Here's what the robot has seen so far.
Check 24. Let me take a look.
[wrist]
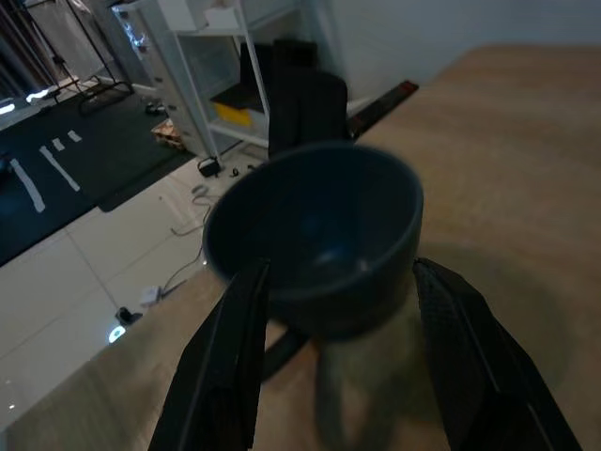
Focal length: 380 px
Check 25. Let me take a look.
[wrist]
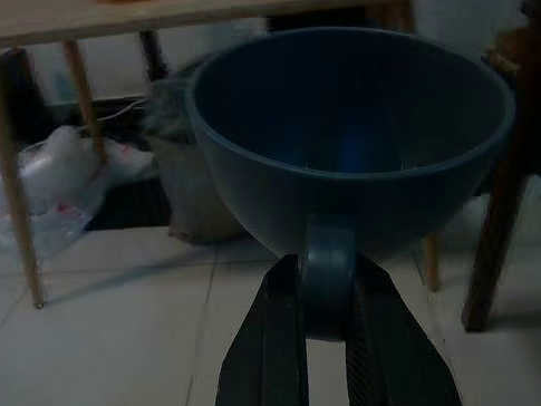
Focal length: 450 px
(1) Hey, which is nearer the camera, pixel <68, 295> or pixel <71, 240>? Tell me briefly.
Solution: Pixel <68, 295> is nearer.
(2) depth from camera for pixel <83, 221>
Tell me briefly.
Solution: Roughly 1.417m.
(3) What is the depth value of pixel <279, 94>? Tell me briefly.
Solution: Depth: 0.167m.
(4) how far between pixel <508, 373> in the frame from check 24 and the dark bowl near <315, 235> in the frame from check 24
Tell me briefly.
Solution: Straight line: 0.123m.
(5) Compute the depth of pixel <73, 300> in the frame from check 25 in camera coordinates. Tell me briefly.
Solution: The depth is 1.189m.
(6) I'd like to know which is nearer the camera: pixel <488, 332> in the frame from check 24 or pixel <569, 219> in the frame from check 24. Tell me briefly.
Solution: Pixel <488, 332> in the frame from check 24.
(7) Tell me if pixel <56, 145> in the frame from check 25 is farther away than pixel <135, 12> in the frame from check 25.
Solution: yes
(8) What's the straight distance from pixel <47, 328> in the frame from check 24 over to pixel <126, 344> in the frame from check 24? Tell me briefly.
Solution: It comes to 1.307m.
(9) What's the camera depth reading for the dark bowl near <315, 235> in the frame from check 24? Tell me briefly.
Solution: 0.186m.
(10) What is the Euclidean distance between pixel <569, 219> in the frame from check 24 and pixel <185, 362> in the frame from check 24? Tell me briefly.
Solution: Looks like 0.203m.
